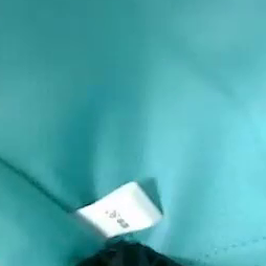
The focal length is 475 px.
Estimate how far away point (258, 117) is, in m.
0.114
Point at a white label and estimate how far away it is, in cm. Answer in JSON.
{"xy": [121, 210], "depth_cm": 12.4}
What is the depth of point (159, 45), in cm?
10.8
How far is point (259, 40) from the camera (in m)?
0.106
